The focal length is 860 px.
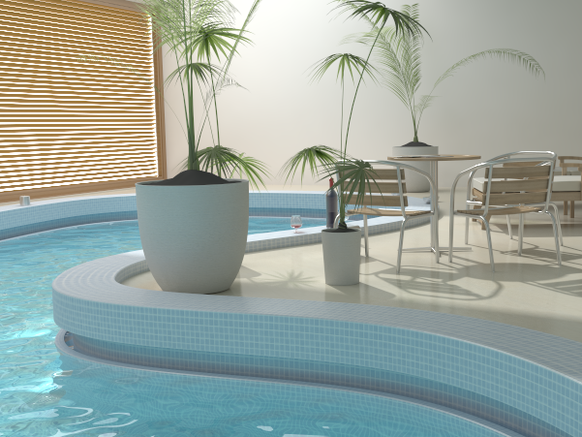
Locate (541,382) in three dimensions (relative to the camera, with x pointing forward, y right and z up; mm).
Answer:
(3082, 918, -600)

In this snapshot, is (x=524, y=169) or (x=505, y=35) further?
(x=505, y=35)

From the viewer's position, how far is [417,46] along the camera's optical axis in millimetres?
12929

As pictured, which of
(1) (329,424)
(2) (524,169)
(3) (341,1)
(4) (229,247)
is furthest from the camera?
(3) (341,1)

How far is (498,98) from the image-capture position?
12.5 metres

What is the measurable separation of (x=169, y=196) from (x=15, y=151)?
824 cm

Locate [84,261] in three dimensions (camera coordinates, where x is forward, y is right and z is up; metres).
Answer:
(8.19, -1.91, -0.40)

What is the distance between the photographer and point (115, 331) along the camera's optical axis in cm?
450

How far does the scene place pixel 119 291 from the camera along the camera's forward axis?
4.80 metres

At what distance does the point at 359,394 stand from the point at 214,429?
73 cm

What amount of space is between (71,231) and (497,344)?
804cm

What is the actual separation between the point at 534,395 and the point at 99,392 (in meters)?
2.04

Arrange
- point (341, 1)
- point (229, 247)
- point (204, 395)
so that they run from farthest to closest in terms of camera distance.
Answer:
point (341, 1) → point (229, 247) → point (204, 395)

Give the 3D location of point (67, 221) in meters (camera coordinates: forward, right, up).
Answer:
(11.12, -2.81, -0.04)

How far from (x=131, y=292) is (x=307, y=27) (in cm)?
965

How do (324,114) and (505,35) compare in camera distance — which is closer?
(505,35)

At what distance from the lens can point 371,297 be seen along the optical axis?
479 centimetres

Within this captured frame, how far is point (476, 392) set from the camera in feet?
11.3

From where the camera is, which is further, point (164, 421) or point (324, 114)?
point (324, 114)

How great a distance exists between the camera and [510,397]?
128 inches

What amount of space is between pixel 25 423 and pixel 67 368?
0.83 metres

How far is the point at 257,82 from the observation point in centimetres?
1421

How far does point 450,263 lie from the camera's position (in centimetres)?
590
